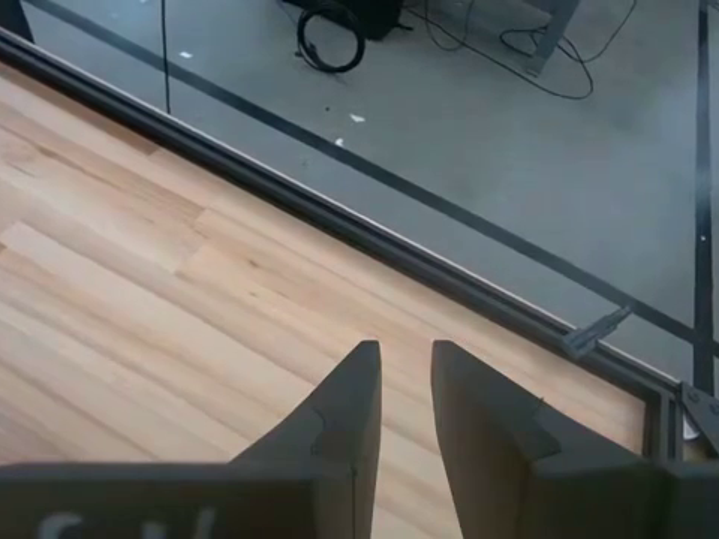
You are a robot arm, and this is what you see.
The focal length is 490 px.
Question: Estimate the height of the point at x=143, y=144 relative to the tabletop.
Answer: Approx. 0 millimeters

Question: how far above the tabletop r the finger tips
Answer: Approx. 244 millimeters

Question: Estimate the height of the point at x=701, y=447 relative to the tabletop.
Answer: Approx. 16 millimeters

